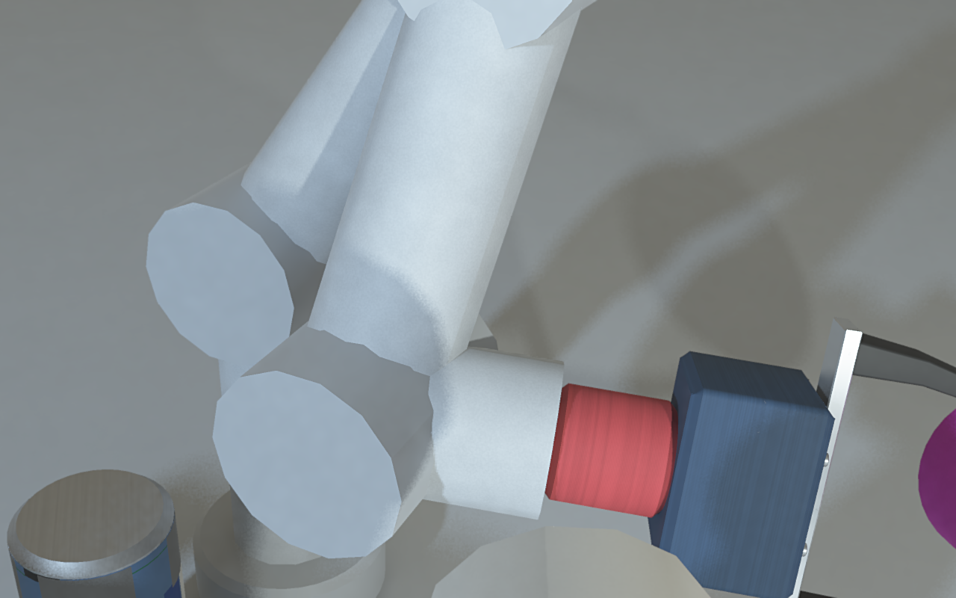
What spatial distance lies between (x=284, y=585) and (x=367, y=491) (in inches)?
7.88

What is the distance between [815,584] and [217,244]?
0.38m

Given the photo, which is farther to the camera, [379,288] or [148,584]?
[148,584]

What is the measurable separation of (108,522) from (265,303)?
10.9 cm

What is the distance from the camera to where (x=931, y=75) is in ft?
4.63

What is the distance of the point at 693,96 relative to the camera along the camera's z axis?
1.31 m

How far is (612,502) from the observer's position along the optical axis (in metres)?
0.40

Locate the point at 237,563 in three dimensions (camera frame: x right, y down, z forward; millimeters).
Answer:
(-120, 132, 565)

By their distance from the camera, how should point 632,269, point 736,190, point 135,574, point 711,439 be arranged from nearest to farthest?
point 711,439, point 135,574, point 632,269, point 736,190

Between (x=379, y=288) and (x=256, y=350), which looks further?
(x=256, y=350)

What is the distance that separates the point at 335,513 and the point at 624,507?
0.334 ft

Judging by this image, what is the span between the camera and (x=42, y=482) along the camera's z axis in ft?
2.19

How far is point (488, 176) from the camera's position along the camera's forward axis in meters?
0.38

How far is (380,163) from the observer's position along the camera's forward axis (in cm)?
38.4

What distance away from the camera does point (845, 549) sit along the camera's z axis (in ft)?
2.11

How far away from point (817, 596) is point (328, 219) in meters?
0.24

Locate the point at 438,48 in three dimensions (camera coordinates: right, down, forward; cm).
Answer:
(-1.3, -8.3, 37.2)

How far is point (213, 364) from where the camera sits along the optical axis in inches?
30.86

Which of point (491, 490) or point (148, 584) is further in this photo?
point (148, 584)

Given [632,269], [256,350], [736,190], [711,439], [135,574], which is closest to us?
[711,439]

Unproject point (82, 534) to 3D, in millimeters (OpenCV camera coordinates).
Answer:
(-159, 94, 453)

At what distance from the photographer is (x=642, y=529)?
2.136 ft

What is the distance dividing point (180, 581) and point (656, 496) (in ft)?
0.71
